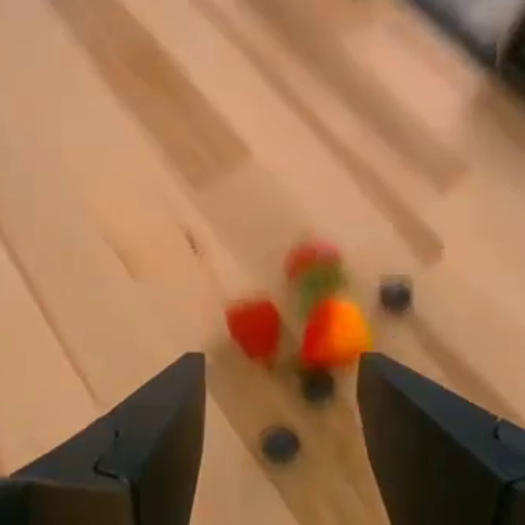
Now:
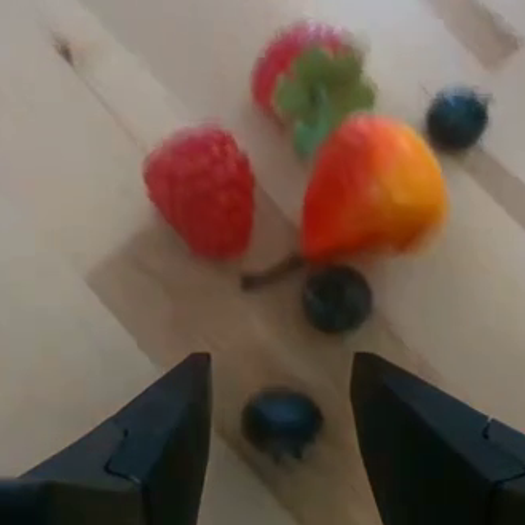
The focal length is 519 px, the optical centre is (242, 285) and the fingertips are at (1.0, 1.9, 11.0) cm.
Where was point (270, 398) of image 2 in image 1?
[275, 431]
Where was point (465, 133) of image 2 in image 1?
[400, 303]
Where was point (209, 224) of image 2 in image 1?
[256, 344]
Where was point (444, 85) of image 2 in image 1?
[389, 275]
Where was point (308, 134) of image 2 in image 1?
[311, 299]
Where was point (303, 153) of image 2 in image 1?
[308, 309]
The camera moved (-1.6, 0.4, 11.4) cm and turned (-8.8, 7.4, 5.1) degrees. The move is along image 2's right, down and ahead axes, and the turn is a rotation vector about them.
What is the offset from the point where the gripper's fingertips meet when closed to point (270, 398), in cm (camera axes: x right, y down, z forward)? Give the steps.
Same point in image 1: (275, 431)
Lens distortion: small
With the camera's turn undone = (275, 431) rotated by (8.8, -7.4, -5.1) degrees = (217, 347)
Shift in x = 217 - 270 = -53 px
Pixels from centre = 217 - 242 = -25 px
Depth = (focal length * move right - pixels from centre * move ahead) / shift = (519 * (-1.6) - (-25) * 11.4) / (-53) = (-830.4 - (-285)) / (-53) = -545.4 / (-53) = 10.3 cm
Right of the camera = (x - centre x) * depth / focal length = (270 - 242) * 10.3 / 519 = 0.6 cm
Down from the camera = (y - centre y) * depth / focal length = (398 - 285) * 10.3 / 519 = 2.2 cm
Offset = (right, down, depth) - fingertips = (0.6, 2.2, 10.3) - (1.0, 1.9, 11.0) = (-0.4, 0.3, -0.7) cm
Between the fingers? yes
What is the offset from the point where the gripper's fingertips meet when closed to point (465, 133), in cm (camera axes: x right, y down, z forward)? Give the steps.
Same point in image 1: (400, 303)
Lens distortion: small
With the camera's turn undone = (400, 303) rotated by (8.8, -7.4, -5.1) degrees = (328, 213)
Shift in x = 328 - 465 = -137 px
Pixels from centre = 328 - 242 = 86 px
Depth = (focal length * move right - pixels from centre * move ahead) / shift = (519 * (-1.6) - 86 * 11.4) / (-137) = (-830.4 - 980.4) / (-137) = -1810.8 / (-137) = 13.2 cm
Right of the camera = (x - centre x) * depth / focal length = (465 - 242) * 13.2 / 519 = 5.7 cm
Down from the camera = (y - centre y) * depth / focal length = (133 - 285) * 13.2 / 519 = -3.9 cm
Offset = (right, down, depth) - fingertips = (5.7, -3.9, 13.2) - (1.0, 1.9, 11.0) = (4.7, -5.8, 2.2) cm
Between the fingers? no
